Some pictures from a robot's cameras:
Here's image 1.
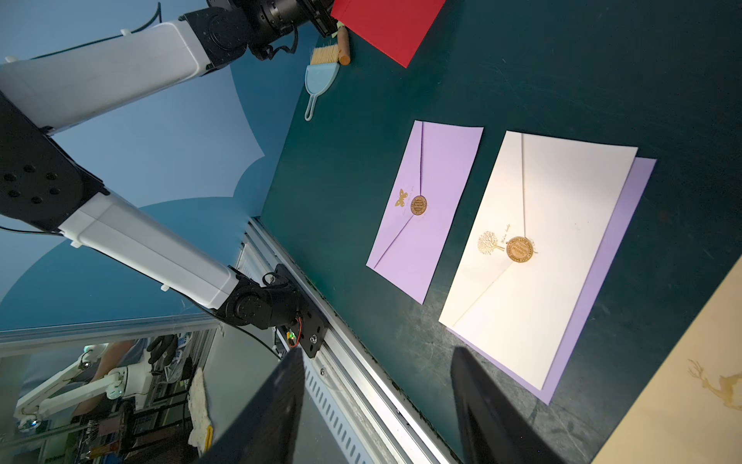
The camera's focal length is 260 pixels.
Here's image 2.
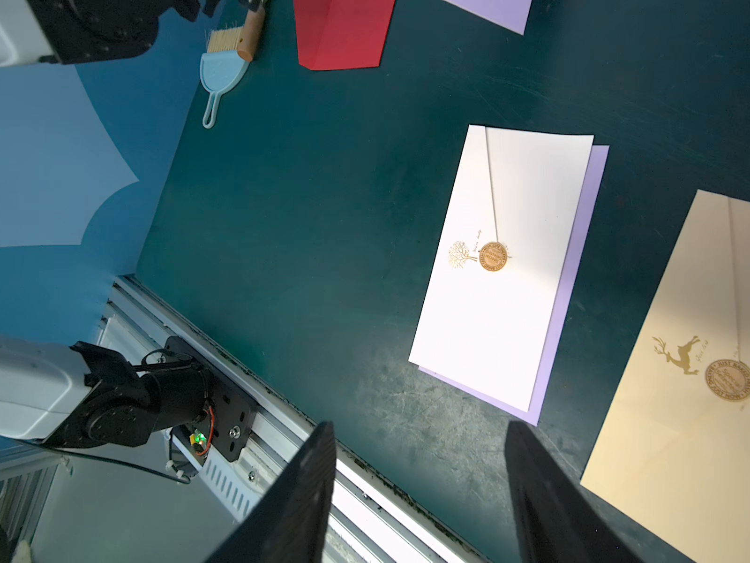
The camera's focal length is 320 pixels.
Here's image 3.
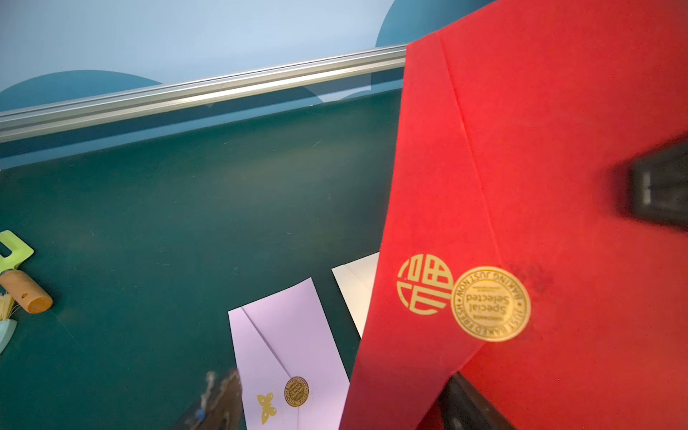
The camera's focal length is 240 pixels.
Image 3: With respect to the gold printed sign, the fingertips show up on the left side of the frame.
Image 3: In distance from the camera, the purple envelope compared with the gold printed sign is farther.
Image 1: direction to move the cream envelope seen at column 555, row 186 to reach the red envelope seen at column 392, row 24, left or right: left
